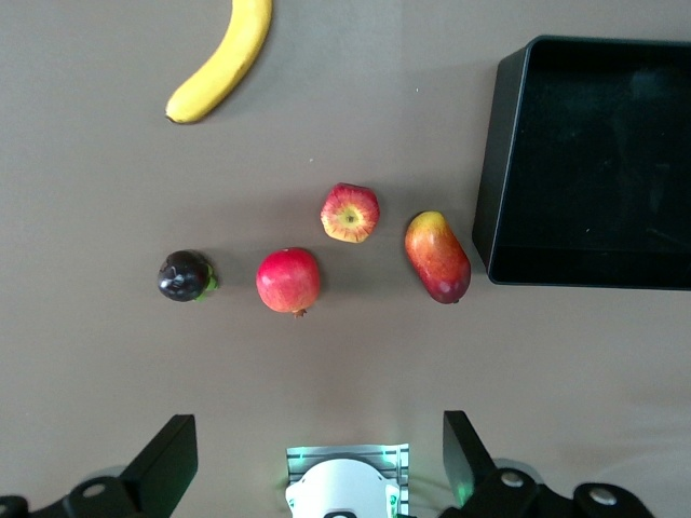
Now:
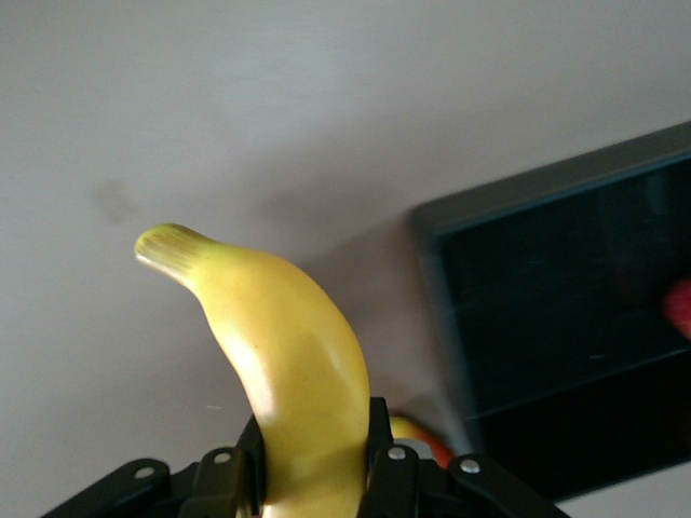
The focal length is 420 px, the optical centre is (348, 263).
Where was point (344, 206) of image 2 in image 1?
[463, 37]
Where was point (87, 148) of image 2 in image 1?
out of view
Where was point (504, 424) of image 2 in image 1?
[507, 252]
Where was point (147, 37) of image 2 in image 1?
out of view
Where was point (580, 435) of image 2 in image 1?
[560, 266]
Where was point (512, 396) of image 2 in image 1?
[518, 238]
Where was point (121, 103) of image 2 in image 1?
out of view
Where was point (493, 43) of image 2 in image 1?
out of view
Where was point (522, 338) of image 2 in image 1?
[542, 192]
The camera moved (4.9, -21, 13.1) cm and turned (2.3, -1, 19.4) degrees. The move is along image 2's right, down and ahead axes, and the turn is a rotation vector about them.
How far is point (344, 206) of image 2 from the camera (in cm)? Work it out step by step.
Match in image 1: (463, 37)
Lens distortion: small
Corrected for the turn = (463, 37) rotated by (-2.3, 1, -19.4) degrees = (391, 31)
Shift in y = 31 − 206 = -175 px
Pixels from centre = 31 − 263 = -232 px
Depth = (focal length × move down − pixels from centre × move ahead) / shift = (420 × (-21) − (-232) × 13.1) / (-175) = (-8820 − (-3039.2)) / (-175) = -5780.8 / (-175) = 33.0 cm
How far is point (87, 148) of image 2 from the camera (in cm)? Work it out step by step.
Match in image 1: out of view, so can't triangulate
Depth by eye ≈ 29.2 cm
